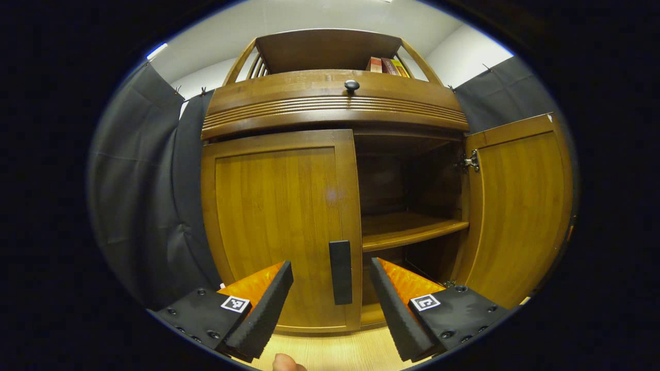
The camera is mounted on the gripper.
Query: Pixel [379, 193] is how far from the camera?
Result: 57.2 cm
Query: Pixel [401, 282] is how far from the camera?
Result: 9.3 cm
Query: Pixel [296, 188] is how far from the camera?
Result: 24.3 cm
Query: Pixel [234, 173] is how far from the camera?
Result: 24.0 cm
